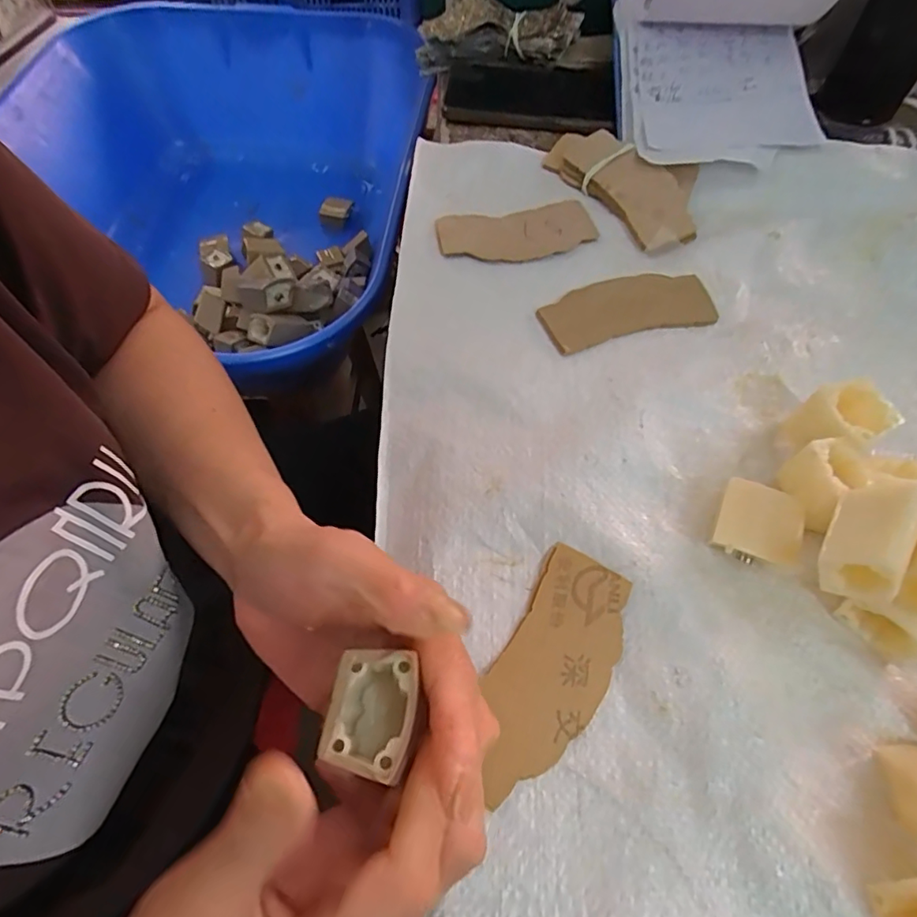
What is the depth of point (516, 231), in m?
0.374
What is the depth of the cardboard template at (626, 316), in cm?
35.1
